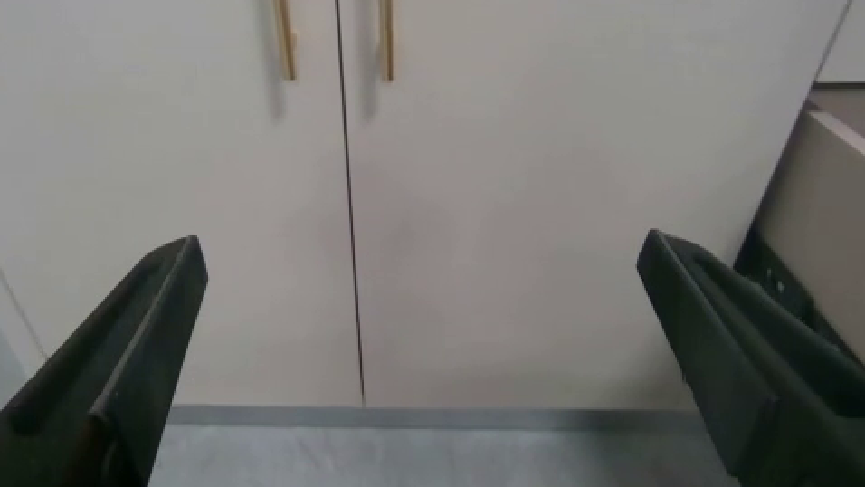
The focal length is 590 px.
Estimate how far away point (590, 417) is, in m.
0.864
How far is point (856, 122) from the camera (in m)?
0.516
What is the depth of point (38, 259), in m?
0.629
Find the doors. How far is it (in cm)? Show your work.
Pixel: (529, 163)
Opposite edges: (353, 177), (769, 177)
Size in the image = 769 - 353 = 416 px
True size: about 38.9 cm
Distance from the camera = focal length * true size / size in the image = 590 * 38.9 / 416 = 55.2 cm
